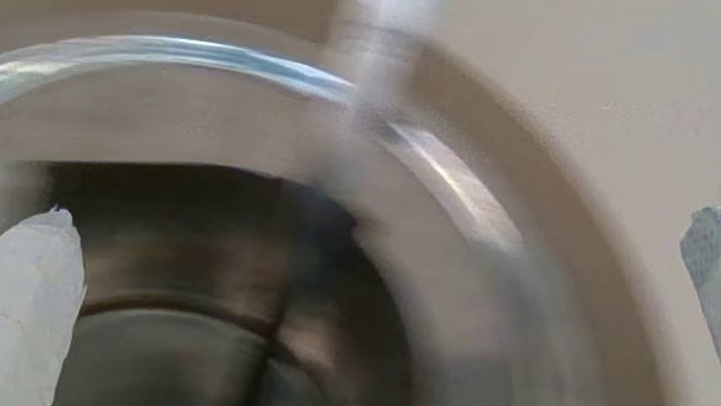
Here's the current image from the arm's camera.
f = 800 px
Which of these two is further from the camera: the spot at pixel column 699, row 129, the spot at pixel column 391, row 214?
The spot at pixel column 699, row 129 is deeper.
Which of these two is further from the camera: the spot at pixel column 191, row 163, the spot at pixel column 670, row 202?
The spot at pixel column 670, row 202 is deeper.
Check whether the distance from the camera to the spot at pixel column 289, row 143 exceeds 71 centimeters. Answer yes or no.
No.
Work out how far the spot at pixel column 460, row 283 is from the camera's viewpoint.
Looks like 30.3 centimeters.
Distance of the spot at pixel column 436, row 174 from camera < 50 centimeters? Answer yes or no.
Yes.
